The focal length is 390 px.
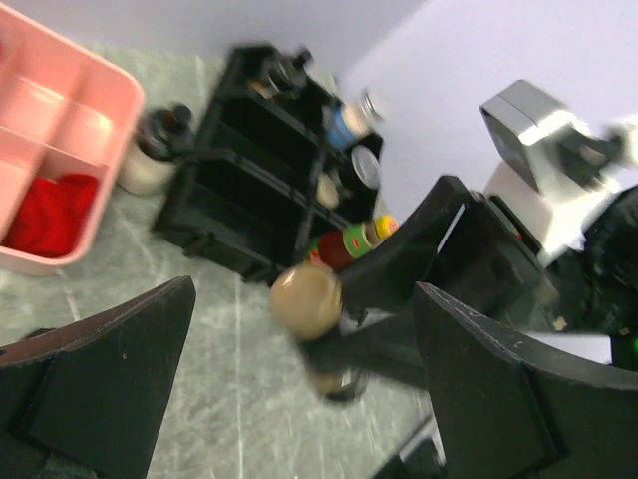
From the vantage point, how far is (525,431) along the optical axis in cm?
6.7

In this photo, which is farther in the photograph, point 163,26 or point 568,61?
point 568,61

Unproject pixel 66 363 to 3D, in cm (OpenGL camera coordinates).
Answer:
(-4.8, -2.3, -7.4)

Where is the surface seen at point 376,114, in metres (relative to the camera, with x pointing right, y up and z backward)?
(0.093, 0.203, -0.619)

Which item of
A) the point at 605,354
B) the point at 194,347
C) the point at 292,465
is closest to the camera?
the point at 194,347

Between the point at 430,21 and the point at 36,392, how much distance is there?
82.0 cm

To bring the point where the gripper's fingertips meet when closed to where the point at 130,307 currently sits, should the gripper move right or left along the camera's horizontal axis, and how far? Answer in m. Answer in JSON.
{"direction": "left", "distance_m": 0.045}

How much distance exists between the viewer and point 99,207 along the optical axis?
0.372 m

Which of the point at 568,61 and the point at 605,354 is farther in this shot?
the point at 605,354

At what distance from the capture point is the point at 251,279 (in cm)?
53.7

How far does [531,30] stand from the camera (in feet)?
2.001

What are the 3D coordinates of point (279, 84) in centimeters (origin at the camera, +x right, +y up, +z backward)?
(-5.7, 23.5, -58.1)

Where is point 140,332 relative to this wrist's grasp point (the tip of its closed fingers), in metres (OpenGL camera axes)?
(-0.042, -0.007, 0.045)

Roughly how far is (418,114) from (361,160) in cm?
26.5

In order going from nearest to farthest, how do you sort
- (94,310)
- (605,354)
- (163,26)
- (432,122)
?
(94,310) < (163,26) < (605,354) < (432,122)

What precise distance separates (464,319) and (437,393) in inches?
1.19

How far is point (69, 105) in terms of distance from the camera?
443 mm

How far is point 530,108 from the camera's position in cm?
17.2

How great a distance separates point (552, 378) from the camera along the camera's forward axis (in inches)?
2.38

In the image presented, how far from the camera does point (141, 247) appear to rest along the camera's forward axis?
1.539ft

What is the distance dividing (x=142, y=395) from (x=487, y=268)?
15.4 cm

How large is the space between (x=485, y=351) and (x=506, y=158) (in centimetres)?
15.0

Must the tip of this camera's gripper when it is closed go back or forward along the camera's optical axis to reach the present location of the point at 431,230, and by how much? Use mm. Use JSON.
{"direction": "forward", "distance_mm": 72}

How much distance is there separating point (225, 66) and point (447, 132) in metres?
0.413

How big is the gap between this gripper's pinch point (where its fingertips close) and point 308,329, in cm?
6.4

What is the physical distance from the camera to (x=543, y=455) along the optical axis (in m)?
0.065

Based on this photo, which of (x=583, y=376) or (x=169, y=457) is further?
(x=169, y=457)
